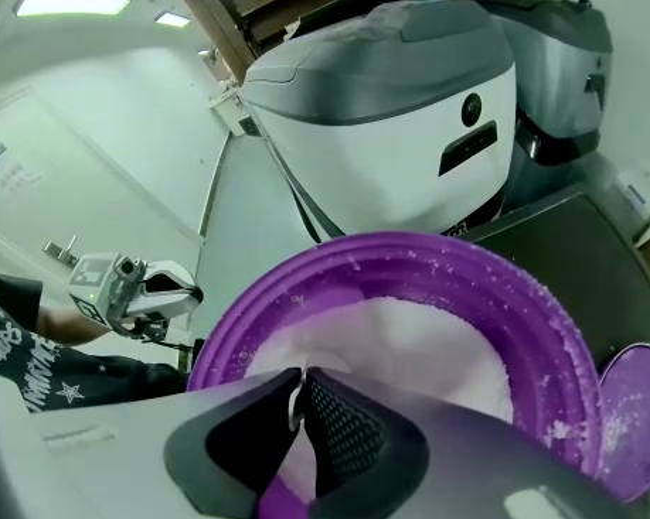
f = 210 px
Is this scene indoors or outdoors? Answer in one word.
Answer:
Indoors
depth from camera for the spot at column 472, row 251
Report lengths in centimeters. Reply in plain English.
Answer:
The camera is 7.4 cm from the spot at column 472, row 251.
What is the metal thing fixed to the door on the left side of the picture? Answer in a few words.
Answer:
A door handle.
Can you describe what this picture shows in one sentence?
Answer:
A gripper reaches over a purple tub of white powder or granules, with large grey and white machines behind it and a person holding another gripper device at the left.
